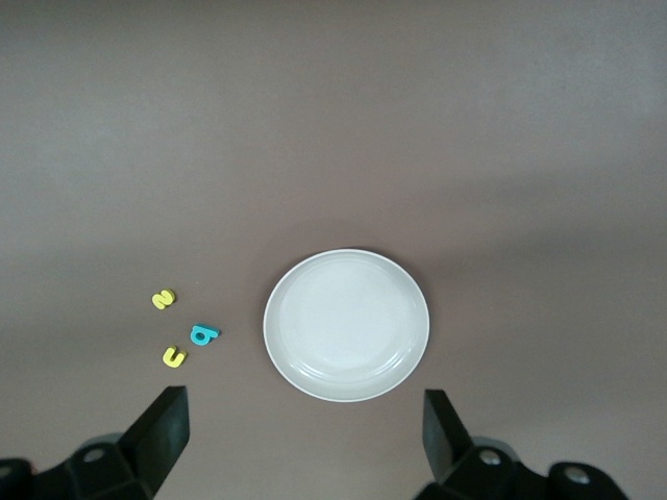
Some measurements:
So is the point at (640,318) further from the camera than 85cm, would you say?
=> no
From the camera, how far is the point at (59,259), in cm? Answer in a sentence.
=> It's about 47.9cm away.
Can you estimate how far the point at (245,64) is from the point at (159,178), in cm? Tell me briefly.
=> About 15.9cm, straight-line.
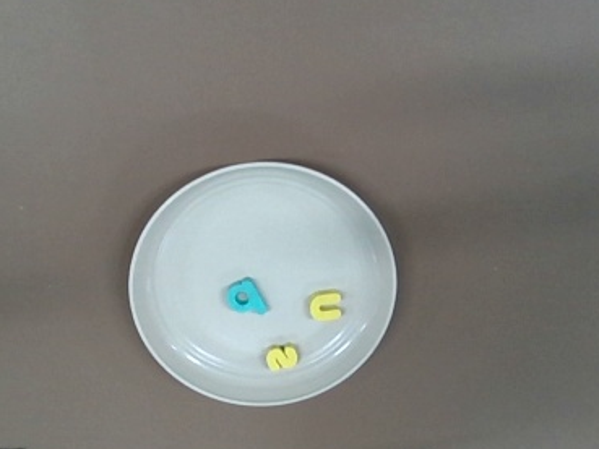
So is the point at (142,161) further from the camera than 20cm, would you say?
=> yes
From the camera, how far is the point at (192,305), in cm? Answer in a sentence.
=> It's about 48.5cm away.
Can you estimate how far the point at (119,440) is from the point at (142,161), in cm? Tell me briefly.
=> About 24.4cm, straight-line.
